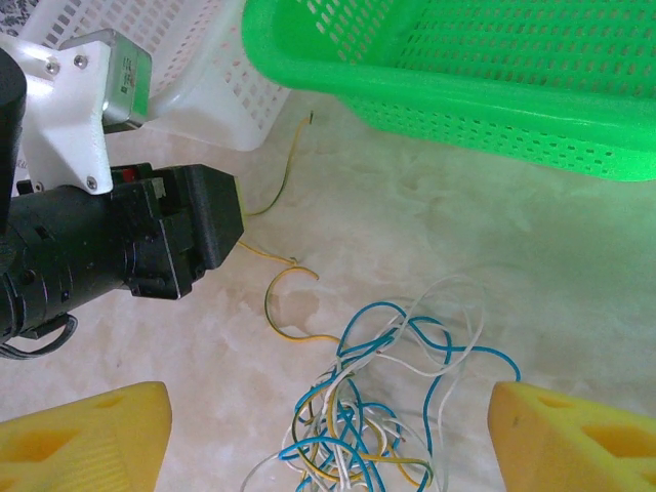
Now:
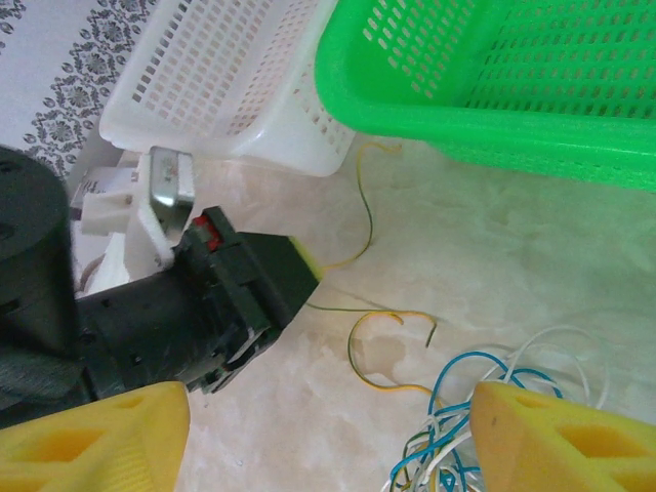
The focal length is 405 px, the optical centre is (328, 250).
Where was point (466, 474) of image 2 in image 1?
[365, 409]
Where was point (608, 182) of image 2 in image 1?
[501, 154]
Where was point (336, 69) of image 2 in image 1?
[263, 24]
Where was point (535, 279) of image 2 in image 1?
[436, 238]
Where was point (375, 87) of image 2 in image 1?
[302, 49]
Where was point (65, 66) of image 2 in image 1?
out of view
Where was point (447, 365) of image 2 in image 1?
[355, 315]
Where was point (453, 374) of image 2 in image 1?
[360, 324]
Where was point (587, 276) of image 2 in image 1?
[479, 235]
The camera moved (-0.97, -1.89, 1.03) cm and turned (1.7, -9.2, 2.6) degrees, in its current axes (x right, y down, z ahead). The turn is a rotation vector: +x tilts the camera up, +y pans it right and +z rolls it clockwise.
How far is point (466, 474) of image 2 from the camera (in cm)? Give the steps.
In image 1: (365, 409)
Lens distortion: small
With the camera's turn undone = (365, 409) rotated by (-1.7, 9.2, -2.6) degrees = (441, 425)
Parallax in y = 425 − 474 = -49 px
Pixels from centre = 425 − 250 = 175 px
Depth = (focal length × move down − pixels from centre × move ahead) ÷ parallax = (405 × (-1.89) − 175 × 1.03) ÷ (-49) = (-765.45 − 180.25) ÷ (-49) = -945.7 ÷ (-49) = 19.3 cm
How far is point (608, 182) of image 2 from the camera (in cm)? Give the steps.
In image 1: (501, 154)
Lens distortion: small
With the camera's turn undone = (501, 154) rotated by (-1.7, 9.2, -2.6) degrees = (578, 149)
Parallax in y = 149 − 182 = -33 px
Pixels from centre = 149 − 250 = -101 px
Depth = (focal length × move down − pixels from centre × move ahead) ÷ parallax = (405 × (-1.89) − (-101) × 1.03) ÷ (-33) = (-765.45 − (-104.03)) ÷ (-33) = -661.42 ÷ (-33) = 20.0 cm
